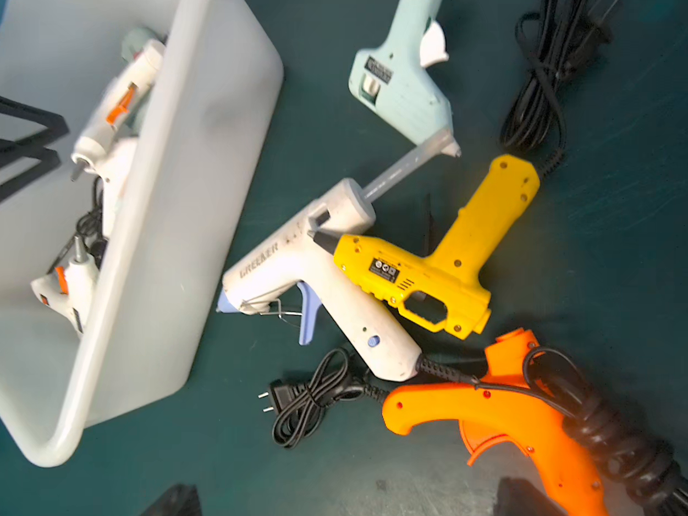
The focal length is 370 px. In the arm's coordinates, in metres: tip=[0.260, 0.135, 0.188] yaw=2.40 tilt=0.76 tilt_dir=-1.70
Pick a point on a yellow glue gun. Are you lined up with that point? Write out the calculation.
Yellow glue gun: pixel (440, 267)
Spot straight below the gripper: (462, 416)
Error right in the picture: about -0.010 m
Error up in the picture: about 0.090 m
Picture right, in the arm's axes = (cos(yaw), sin(yaw)) = (cos(2.40), sin(2.40)) = (-0.737, 0.675)
Picture up, in the arm's axes = (-sin(yaw), cos(yaw)) = (-0.675, -0.737)
Move = error right * picture right + error up * picture up = -0.010 * (-0.737, 0.675) + 0.090 * (-0.675, -0.737) = (-0.053, -0.073) m
New position = tip + move = (0.260, 0.135) + (-0.053, -0.073) = (0.207, 0.062) m
Distance to move = sqrt((-0.053)^2 + (-0.073)^2) = 0.090 m
Lined up (within 0.02 m)? 0.090 >= 0.02, so no
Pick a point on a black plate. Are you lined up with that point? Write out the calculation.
Black plate: pixel (383, 268)
Spot straight below the gripper: (462, 416)
Error right in the picture: about -0.044 m
Error up in the picture: about 0.090 m
Picture right, in the arm's axes = (cos(yaw), sin(yaw)) = (cos(2.40), sin(2.40)) = (-0.737, 0.675)
Picture up, in the arm's axes = (-sin(yaw), cos(yaw)) = (-0.675, -0.737)
Move = error right * picture right + error up * picture up = -0.044 * (-0.737, 0.675) + 0.090 * (-0.675, -0.737) = (-0.028, -0.096) m
New position = tip + move = (0.260, 0.135) + (-0.028, -0.096) = (0.232, 0.039) m
Distance to move = sqrt((-0.028)^2 + (-0.096)^2) = 0.100 m
Lined up (within 0.02 m)? 0.100 >= 0.02, so no
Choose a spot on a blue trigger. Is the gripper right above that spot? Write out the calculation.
Blue trigger: pixel (309, 311)
Spot straight below the gripper: (462, 416)
Error right in the picture: about -0.118 m
Error up in the picture: about 0.068 m
Picture right, in the arm's axes = (cos(yaw), sin(yaw)) = (cos(2.40), sin(2.40)) = (-0.737, 0.675)
Picture up, in the arm's axes = (-sin(yaw), cos(yaw)) = (-0.675, -0.737)
Move = error right * picture right + error up * picture up = -0.118 * (-0.737, 0.675) + 0.068 * (-0.675, -0.737) = (0.041, -0.130) m
New position = tip + move = (0.260, 0.135) + (0.041, -0.130) = (0.301, 0.005) m
Distance to move = sqrt(0.041^2 + (-0.130)^2) = 0.136 m
Lined up (within 0.02 m)? 0.136 >= 0.02, so no
